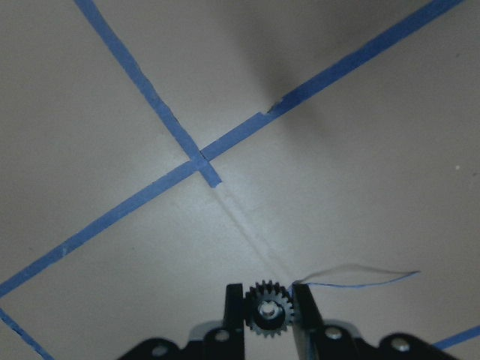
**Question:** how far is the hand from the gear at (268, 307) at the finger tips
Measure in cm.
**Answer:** I estimate 1.0 centimeters.

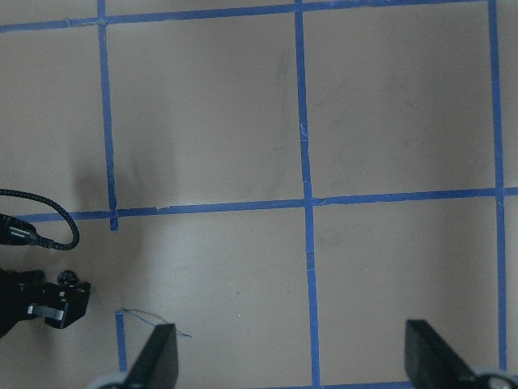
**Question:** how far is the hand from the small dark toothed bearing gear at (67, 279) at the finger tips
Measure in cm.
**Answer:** I estimate 40.9 centimeters.

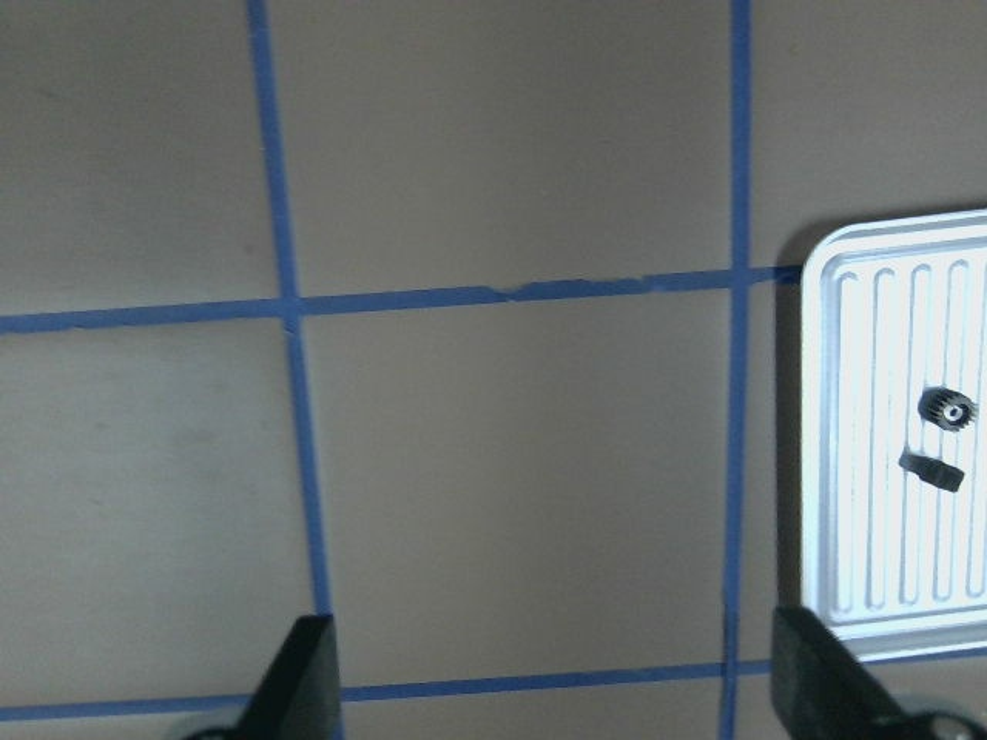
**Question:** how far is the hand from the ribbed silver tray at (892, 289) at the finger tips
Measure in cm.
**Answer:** I estimate 32.2 centimeters.

